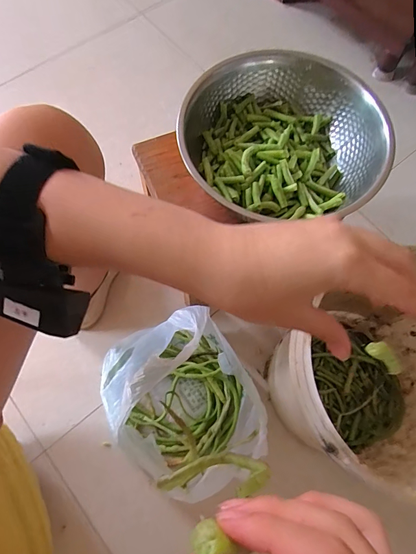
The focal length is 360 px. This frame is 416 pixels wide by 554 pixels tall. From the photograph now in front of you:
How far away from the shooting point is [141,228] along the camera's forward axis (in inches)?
7.54

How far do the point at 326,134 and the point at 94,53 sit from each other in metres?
0.80

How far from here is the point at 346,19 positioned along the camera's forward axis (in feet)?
3.28

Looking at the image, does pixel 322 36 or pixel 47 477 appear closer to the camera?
pixel 47 477

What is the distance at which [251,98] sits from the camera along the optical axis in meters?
0.50

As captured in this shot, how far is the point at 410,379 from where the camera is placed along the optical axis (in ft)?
2.07

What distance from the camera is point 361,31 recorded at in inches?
38.35

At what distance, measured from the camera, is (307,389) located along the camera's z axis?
399 mm

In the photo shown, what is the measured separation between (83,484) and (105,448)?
2.55 inches

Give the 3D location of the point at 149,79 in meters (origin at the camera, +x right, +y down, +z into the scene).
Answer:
(-0.168, -0.569, 1.041)

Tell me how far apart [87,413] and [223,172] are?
48.8cm

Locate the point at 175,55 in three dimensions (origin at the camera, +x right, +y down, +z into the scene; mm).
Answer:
(-90, -610, 999)

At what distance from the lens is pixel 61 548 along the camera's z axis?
0.57m

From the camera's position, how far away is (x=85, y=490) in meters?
0.62

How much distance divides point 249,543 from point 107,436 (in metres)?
0.58

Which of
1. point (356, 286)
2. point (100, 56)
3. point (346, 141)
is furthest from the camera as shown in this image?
point (100, 56)

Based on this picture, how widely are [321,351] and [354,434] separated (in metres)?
0.15

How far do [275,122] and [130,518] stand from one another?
2.154ft

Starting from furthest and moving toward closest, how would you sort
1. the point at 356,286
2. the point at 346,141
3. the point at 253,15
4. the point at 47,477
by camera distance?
the point at 253,15 > the point at 47,477 > the point at 346,141 > the point at 356,286

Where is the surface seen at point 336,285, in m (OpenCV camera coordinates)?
(0.067, 0.005, 0.190)

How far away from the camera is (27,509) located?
507 millimetres

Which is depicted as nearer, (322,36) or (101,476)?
(101,476)

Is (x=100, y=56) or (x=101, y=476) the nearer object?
(x=101, y=476)
